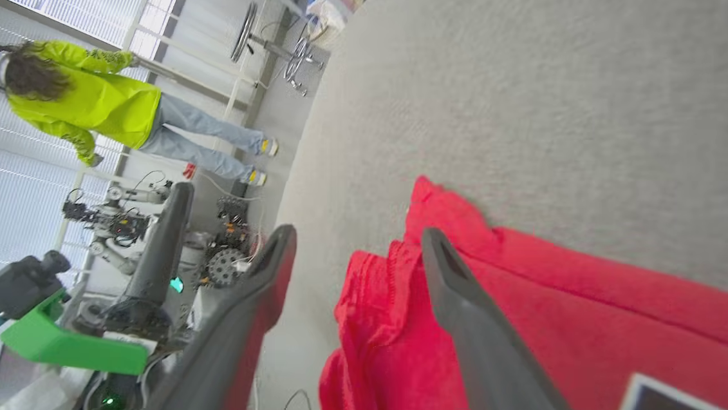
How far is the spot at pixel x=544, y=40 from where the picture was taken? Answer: 176 mm
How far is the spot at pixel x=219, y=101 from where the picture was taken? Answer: 3004 mm
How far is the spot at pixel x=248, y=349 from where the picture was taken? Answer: 70 mm
